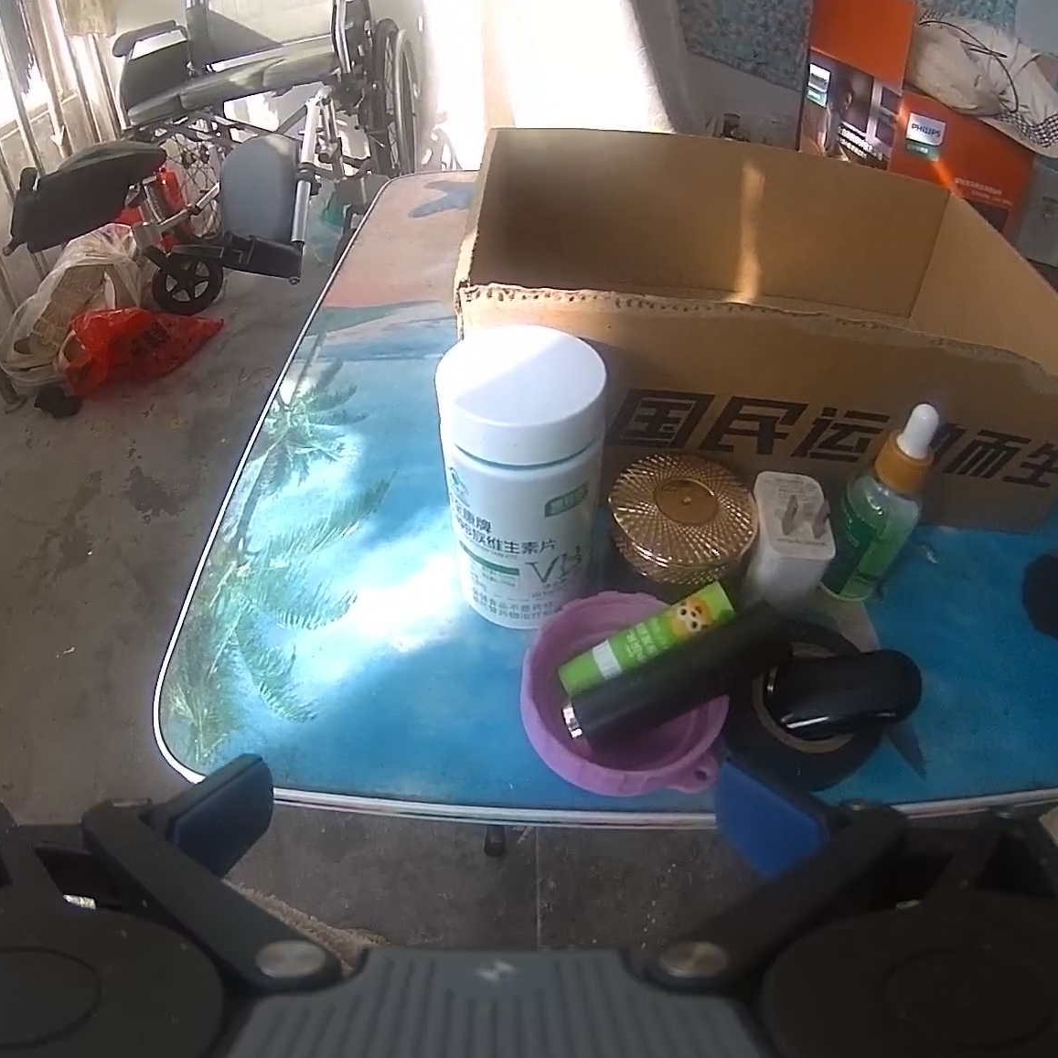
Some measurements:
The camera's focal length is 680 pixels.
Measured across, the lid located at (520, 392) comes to 5.0 centimeters.
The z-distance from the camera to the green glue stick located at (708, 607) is 23.1 centimeters.
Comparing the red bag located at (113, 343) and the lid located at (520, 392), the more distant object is the red bag.
